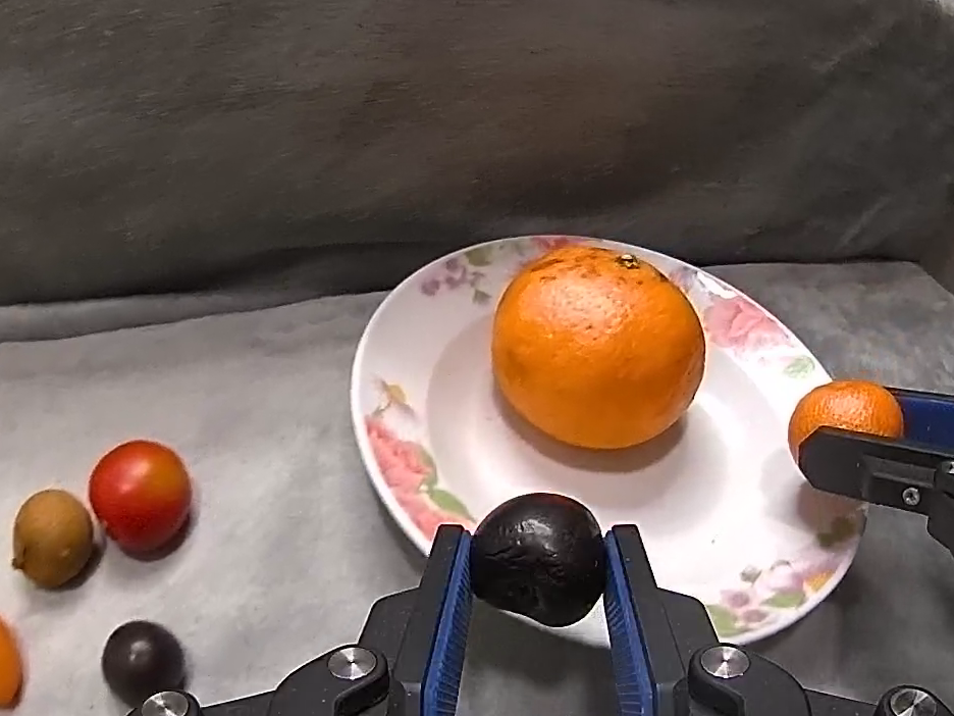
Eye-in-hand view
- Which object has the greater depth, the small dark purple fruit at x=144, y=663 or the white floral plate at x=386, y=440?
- The white floral plate is the more distant one.
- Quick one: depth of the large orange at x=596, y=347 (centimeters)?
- Estimated at 18.2 cm.
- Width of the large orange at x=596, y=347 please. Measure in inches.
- Probably around 2.8 in.
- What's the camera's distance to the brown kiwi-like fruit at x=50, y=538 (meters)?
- The brown kiwi-like fruit at x=50, y=538 sits about 0.132 m away.
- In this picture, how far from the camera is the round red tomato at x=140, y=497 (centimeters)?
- 14.8 cm.
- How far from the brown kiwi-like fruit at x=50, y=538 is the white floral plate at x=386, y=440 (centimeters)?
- About 10.6 cm, straight-line.
